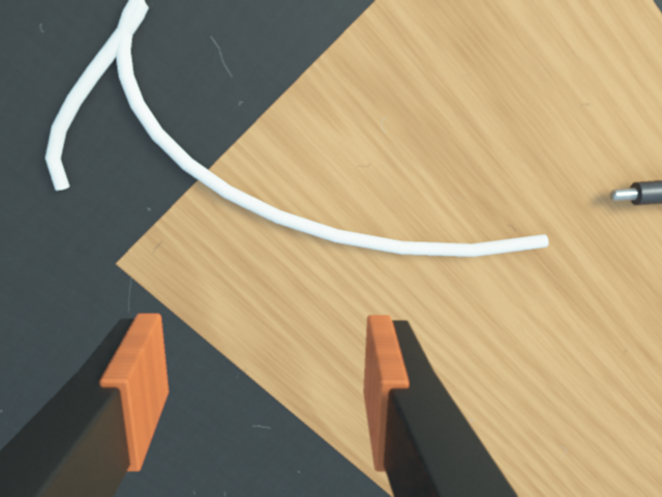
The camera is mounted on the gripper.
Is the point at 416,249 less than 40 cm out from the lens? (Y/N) Y
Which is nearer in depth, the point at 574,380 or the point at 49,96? the point at 49,96
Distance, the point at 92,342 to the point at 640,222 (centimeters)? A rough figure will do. about 27 cm
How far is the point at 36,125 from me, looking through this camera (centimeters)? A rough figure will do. about 25 cm
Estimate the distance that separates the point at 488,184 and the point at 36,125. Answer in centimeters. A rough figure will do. about 20 cm
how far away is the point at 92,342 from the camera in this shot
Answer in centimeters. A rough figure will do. about 28 cm
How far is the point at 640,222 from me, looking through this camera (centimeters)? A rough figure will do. about 28 cm
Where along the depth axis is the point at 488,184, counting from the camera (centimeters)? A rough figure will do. about 27 cm
